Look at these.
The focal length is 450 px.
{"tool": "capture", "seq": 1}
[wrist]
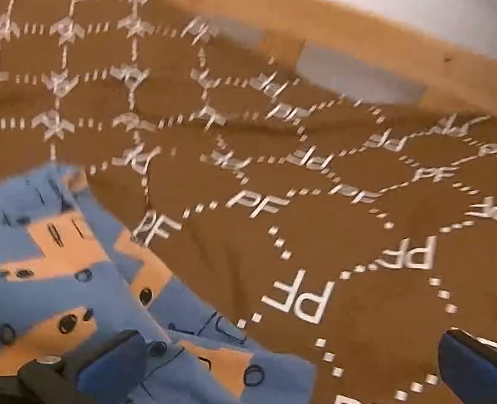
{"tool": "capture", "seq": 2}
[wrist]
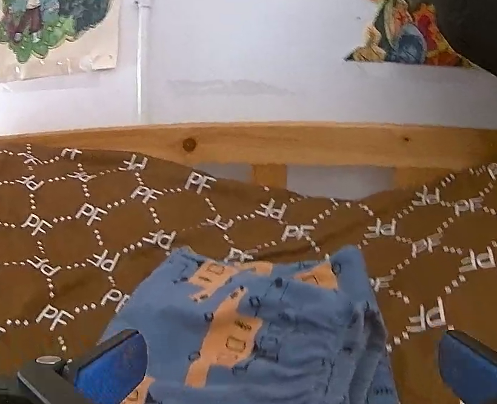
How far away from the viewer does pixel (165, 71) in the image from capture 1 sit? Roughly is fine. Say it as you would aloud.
Four hundred forty millimetres
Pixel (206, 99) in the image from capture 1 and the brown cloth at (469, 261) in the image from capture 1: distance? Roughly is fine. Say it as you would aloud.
Two hundred eighty-five millimetres
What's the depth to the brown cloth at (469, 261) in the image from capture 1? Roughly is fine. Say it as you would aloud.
Two hundred forty-three millimetres
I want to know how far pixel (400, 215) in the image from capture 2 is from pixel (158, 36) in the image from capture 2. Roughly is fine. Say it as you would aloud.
Four hundred thirty-nine millimetres
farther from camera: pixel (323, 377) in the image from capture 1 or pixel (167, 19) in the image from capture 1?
Pixel (167, 19) in the image from capture 1
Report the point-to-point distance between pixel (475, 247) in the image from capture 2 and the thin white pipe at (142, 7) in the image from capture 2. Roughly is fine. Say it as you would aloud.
Five hundred seventy-one millimetres
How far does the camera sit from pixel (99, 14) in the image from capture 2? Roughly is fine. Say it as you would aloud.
Six hundred fifty-eight millimetres
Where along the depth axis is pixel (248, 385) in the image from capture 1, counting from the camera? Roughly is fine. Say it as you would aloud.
One hundred ninety-nine millimetres
